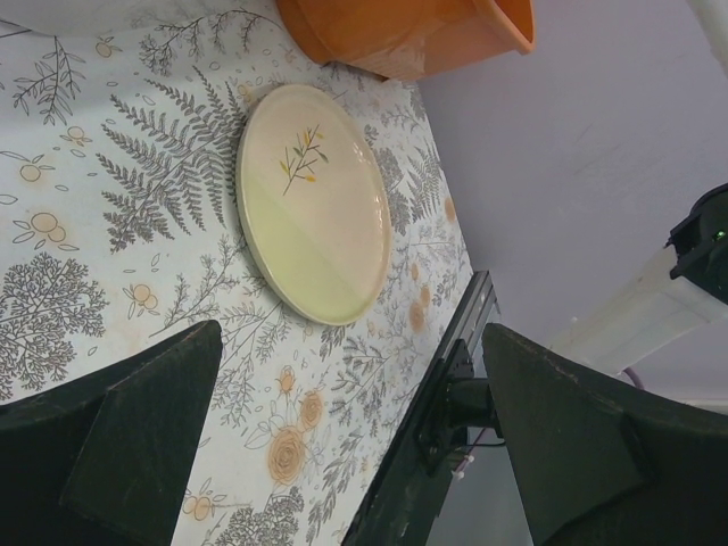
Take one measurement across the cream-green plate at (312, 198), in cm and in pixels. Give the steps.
True span ~ 20.6 cm
Opposite edges: (283, 87), (342, 323)
Span in the image = sqrt((342 - 283)**2 + (323 - 87)**2) = 243 px
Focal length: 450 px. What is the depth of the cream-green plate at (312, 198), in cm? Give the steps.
Depth = focal length * true span / span in the image = 450 * 20.6 / 243 = 38.1 cm
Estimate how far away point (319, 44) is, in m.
0.399
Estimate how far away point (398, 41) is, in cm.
38.3
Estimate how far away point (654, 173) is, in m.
0.604
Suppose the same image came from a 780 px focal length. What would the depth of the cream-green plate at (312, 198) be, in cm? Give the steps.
Depth = focal length * true span / span in the image = 780 * 20.6 / 243 = 66.1 cm
